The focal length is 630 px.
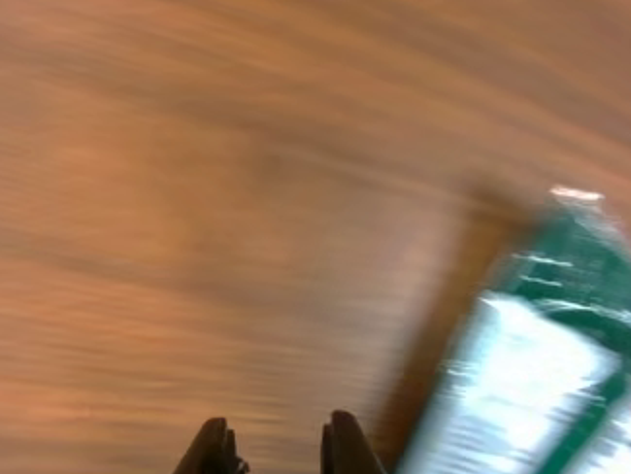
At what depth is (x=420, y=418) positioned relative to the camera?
243mm

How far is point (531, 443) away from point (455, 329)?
2.32 inches

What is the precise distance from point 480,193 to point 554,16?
7.5 centimetres

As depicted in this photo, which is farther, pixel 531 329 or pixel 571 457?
pixel 571 457

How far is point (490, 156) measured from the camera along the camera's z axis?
0.241 meters

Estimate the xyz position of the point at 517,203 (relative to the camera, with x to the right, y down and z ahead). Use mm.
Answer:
(78, -13, 250)

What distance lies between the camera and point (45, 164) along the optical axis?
0.564 ft

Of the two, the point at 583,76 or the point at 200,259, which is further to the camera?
the point at 583,76

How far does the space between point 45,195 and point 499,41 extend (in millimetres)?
168

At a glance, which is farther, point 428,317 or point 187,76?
point 428,317

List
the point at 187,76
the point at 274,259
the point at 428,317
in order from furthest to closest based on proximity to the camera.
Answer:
the point at 428,317
the point at 274,259
the point at 187,76

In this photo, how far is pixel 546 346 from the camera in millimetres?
257

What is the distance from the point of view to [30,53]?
16.7 cm

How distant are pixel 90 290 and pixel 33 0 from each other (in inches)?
3.23

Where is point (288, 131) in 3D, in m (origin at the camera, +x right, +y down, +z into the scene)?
(-0.009, -0.034, 0.203)

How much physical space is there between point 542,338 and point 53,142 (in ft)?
0.640

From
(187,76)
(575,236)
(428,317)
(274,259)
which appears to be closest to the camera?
(187,76)

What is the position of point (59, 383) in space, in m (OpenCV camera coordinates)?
(-0.076, 0.043, 0.181)

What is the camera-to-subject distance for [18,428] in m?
0.178

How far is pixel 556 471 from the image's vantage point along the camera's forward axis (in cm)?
27.2

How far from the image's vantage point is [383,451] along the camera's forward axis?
23.7 centimetres

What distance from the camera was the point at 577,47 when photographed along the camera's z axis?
0.830 feet

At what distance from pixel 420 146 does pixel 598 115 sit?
0.290 ft
